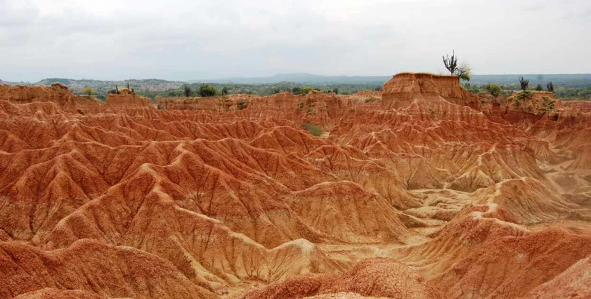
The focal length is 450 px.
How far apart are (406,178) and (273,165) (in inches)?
954

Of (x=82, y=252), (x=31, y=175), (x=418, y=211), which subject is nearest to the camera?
(x=82, y=252)

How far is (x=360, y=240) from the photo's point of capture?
152ft

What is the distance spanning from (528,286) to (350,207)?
74.9ft

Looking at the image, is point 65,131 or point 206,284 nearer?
point 206,284

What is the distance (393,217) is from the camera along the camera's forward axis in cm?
5016

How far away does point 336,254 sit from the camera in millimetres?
42094

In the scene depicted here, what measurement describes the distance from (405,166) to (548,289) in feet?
156

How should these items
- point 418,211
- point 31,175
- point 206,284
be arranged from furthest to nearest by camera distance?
point 418,211
point 31,175
point 206,284

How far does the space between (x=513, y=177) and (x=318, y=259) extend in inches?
1743

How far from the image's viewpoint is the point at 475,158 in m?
72.7

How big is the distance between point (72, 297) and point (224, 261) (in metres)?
16.3

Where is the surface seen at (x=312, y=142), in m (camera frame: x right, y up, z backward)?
(2.76, 1.07, -72.12)

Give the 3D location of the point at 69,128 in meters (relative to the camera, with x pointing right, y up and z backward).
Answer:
(-31.45, 2.96, -62.09)

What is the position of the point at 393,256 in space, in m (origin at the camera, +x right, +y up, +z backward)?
(9.28, -10.14, -42.03)

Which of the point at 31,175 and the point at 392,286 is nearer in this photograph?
the point at 392,286

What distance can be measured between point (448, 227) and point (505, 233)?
6.60 metres

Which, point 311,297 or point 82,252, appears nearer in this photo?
point 311,297

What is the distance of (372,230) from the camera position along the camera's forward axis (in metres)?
47.7

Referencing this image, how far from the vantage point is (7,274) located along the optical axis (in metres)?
24.6

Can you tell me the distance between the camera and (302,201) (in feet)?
161

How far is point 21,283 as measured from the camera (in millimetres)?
24484

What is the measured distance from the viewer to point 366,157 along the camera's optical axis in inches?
2596
